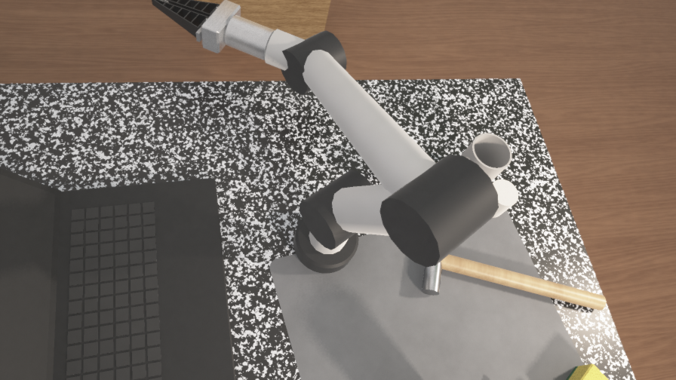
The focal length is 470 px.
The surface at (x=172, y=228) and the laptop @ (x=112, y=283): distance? A string stretched from the surface at (x=172, y=228) to the laptop @ (x=112, y=283) would measure 0.106m.
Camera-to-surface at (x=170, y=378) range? The surface at (x=170, y=378) appears at a camera distance of 0.609m.
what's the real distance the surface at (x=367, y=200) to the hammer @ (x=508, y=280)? A straight line from the surface at (x=367, y=200) to the hammer @ (x=508, y=280) would be 0.362m long.
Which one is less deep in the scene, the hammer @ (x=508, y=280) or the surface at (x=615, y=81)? The nearer to the camera, of the hammer @ (x=508, y=280) and the surface at (x=615, y=81), is the hammer @ (x=508, y=280).
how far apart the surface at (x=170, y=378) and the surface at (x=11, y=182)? The vector from the surface at (x=170, y=378) to the surface at (x=11, y=182) has a length of 0.327m.
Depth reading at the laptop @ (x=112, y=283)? The picture puts the laptop @ (x=112, y=283) at a depth of 0.645m.
